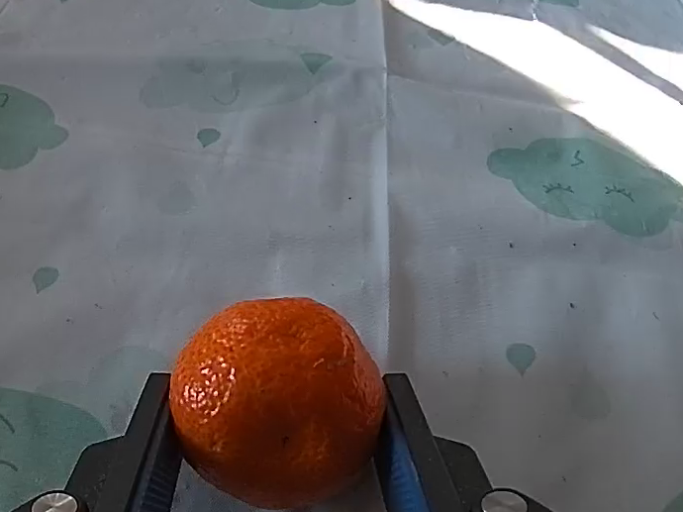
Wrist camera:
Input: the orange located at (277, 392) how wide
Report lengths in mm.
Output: 37
